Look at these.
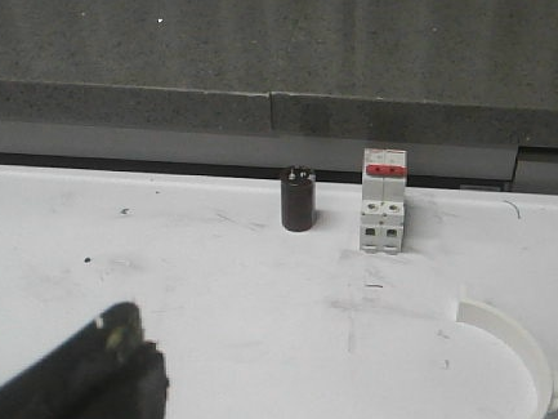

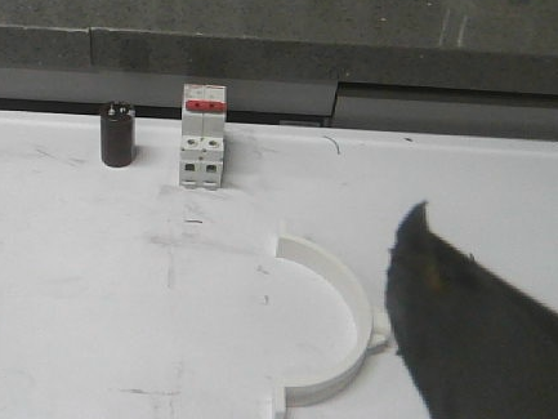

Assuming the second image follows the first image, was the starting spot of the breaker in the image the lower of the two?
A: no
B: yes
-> B
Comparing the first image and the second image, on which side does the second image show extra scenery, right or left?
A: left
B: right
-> B
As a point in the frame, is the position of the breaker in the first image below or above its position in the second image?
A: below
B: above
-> A
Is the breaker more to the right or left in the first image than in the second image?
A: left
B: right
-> B
